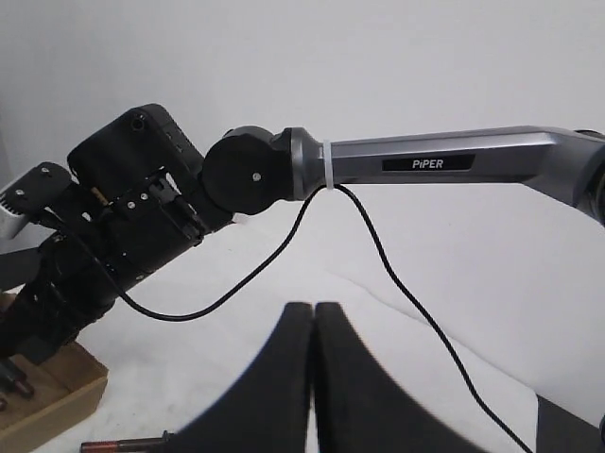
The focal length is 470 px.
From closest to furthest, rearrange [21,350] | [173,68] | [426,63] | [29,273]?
[21,350] → [29,273] → [426,63] → [173,68]

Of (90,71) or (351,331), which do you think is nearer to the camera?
(351,331)

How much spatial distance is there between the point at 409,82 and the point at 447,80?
0.185 feet

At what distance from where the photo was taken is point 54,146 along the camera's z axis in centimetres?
114.8

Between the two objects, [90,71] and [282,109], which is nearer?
[282,109]

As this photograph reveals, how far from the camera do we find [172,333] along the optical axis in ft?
1.83

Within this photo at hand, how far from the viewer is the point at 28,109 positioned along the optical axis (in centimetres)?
116.4

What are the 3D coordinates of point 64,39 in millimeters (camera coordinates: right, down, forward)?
(-535, -376, 1057)

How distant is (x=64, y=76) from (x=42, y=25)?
0.13 meters

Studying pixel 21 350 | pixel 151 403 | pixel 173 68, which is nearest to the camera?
pixel 21 350

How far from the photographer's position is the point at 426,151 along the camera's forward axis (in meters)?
0.33

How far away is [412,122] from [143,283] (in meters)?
0.46

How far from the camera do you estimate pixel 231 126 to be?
90.2cm

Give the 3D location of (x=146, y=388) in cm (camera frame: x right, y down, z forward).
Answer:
(-15.5, 18.0, 46.5)

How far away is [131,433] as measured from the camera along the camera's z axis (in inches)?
16.17

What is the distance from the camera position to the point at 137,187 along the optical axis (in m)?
0.33

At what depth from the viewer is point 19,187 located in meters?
0.33

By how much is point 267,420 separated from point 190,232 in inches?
11.24

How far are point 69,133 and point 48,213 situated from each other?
885mm

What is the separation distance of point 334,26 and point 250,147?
1.659 ft

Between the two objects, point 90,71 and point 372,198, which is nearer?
point 372,198

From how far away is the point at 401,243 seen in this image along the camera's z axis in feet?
2.64

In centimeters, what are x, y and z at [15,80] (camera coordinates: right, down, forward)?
(-71.4, -31.3, 117.0)
